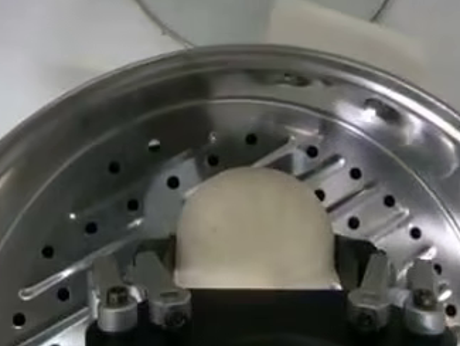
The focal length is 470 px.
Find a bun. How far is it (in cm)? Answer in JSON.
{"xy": [249, 234], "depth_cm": 22.6}
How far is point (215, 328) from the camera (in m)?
0.14
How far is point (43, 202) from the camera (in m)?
0.23
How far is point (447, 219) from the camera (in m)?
0.24
